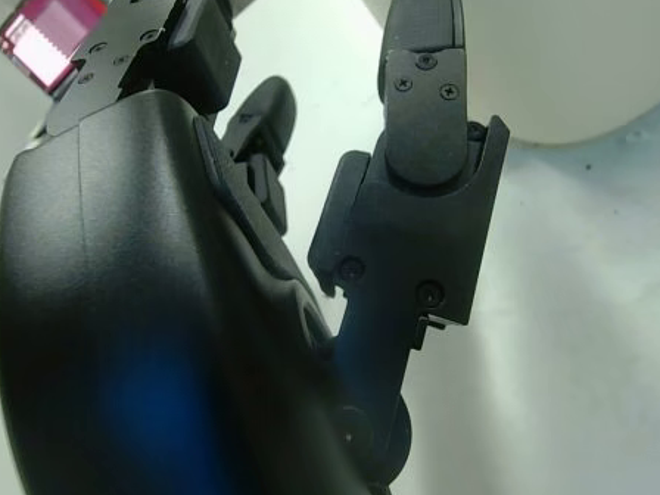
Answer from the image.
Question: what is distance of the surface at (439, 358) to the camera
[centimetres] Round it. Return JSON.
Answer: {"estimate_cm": 17}

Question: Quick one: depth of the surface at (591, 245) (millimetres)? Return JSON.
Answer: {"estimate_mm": 151}

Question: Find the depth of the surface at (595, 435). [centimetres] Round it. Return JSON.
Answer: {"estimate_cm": 13}

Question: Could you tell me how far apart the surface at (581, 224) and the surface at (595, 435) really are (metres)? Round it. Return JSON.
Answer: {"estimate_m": 0.07}

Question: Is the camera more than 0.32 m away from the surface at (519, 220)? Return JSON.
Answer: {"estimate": false}

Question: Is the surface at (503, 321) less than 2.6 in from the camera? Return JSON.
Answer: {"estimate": false}

